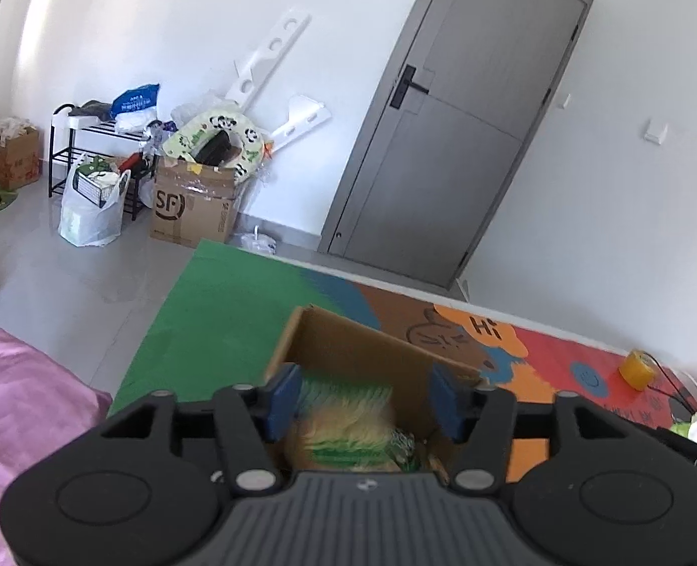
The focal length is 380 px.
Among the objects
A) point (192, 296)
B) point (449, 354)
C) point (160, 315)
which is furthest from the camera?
point (449, 354)

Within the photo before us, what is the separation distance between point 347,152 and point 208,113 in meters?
0.736

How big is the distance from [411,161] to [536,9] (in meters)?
1.120

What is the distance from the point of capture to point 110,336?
110.3 cm

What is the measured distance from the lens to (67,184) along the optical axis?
127.8cm

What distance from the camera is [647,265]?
0.932 meters

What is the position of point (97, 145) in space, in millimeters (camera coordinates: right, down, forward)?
(-1342, -721, 1552)

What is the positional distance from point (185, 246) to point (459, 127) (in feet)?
4.827

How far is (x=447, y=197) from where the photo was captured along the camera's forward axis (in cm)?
194.2

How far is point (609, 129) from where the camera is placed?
1177mm

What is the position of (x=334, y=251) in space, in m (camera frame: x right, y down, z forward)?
(-0.079, -0.174, 2.088)

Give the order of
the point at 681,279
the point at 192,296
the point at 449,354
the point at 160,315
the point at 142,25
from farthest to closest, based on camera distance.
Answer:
the point at 142,25
the point at 681,279
the point at 449,354
the point at 192,296
the point at 160,315

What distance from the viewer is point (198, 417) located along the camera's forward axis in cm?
9.2

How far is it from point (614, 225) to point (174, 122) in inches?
70.99

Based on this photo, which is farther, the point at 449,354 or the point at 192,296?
the point at 449,354

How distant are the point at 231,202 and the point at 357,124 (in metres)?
0.706

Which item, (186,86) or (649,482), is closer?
(649,482)

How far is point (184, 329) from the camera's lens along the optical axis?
0.335 m

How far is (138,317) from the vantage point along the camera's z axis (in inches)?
48.18

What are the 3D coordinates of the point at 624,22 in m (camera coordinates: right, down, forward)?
(1.274, -1.231, 1.047)

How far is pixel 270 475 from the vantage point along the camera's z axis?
6.2 cm

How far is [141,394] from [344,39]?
5.636 feet

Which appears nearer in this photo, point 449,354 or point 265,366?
point 265,366
